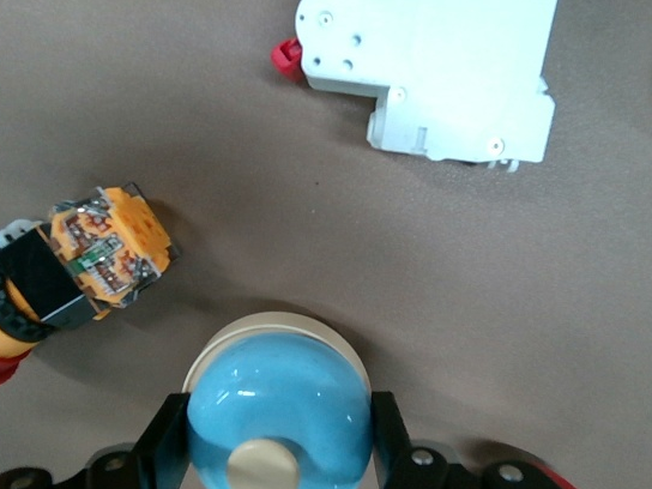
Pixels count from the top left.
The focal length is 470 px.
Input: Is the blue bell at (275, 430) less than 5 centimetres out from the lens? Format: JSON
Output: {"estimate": false}
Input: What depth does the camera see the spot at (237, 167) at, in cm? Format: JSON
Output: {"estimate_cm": 15.7}
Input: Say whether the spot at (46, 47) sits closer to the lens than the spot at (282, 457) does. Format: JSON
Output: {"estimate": false}
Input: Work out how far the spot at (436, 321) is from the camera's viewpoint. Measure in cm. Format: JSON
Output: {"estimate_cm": 16.9}
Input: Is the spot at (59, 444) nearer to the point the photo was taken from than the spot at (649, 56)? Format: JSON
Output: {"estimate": false}
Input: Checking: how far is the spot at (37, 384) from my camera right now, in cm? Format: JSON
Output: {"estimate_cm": 17.7}
